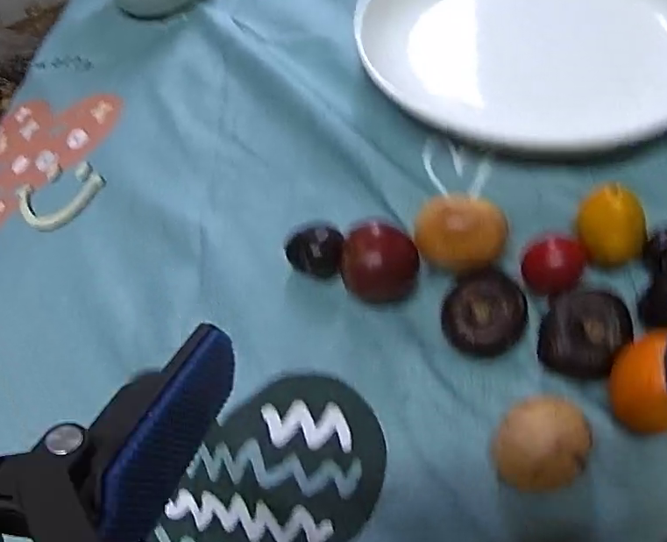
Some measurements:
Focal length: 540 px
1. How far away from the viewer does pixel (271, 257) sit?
11.6 inches
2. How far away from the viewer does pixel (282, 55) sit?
14.9 inches
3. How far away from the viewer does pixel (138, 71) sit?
16.2 inches
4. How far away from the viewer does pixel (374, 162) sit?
12.0 inches
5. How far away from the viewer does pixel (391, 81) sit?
12.5 inches
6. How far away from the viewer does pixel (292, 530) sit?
8.5 inches
